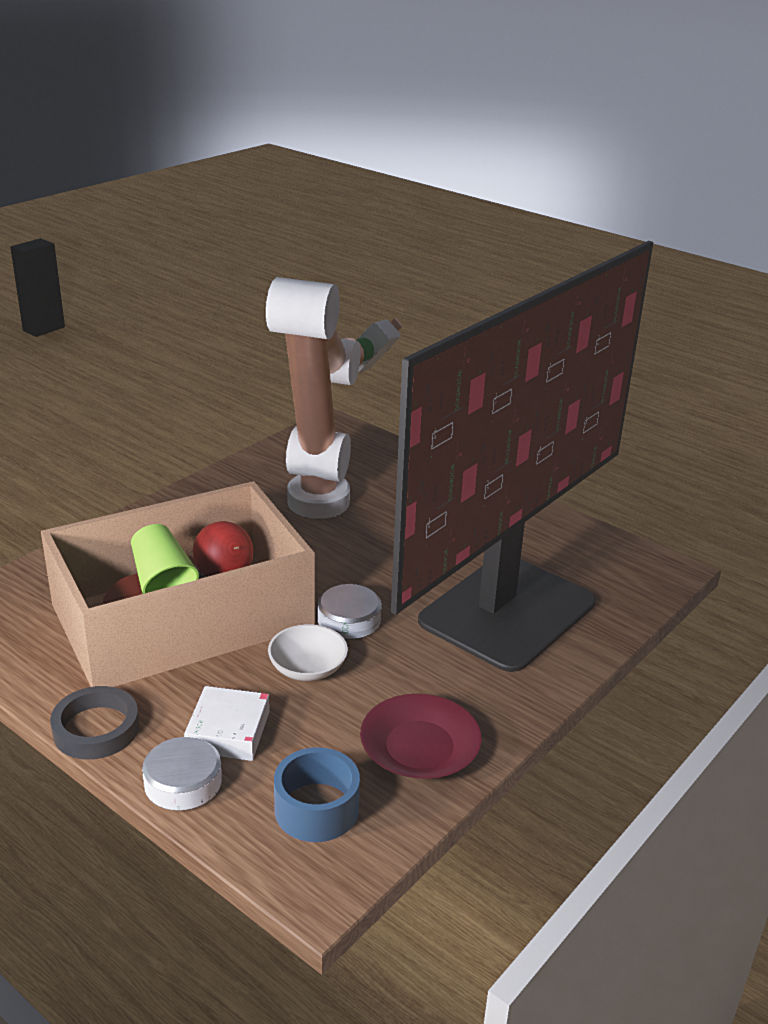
Q1. I'd like to know the distance between the can seen at <350, 610> and the cup seen at <160, 557>.
A1. 26 centimetres

Q2. I'd like to know the distance between the box seen at <230, 721> and the point at <486, 580>.
A2. 41 centimetres

Q3. I'd like to know the distance between the point at <418, 359> and the point at <278, 415>.
A3. 288 centimetres

